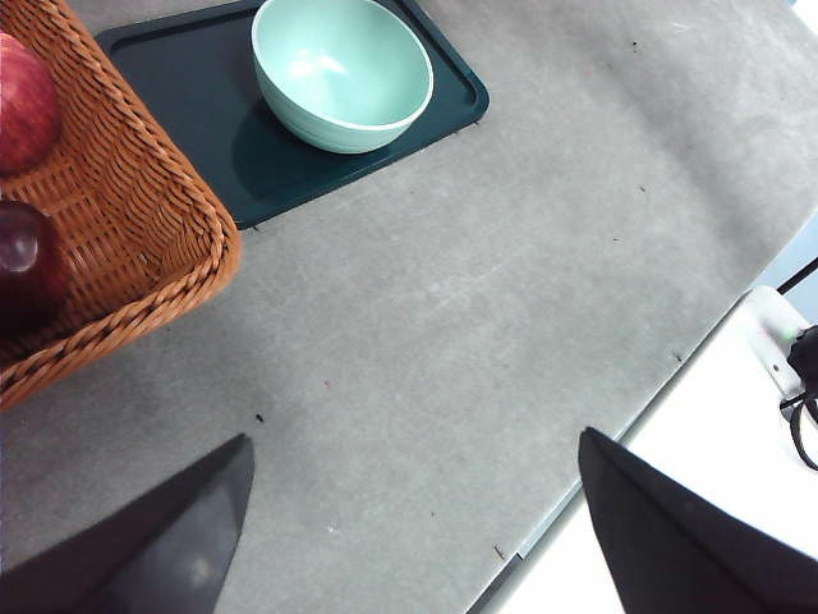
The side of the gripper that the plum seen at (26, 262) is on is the left.
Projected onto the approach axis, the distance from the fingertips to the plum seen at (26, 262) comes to 14.0 cm.
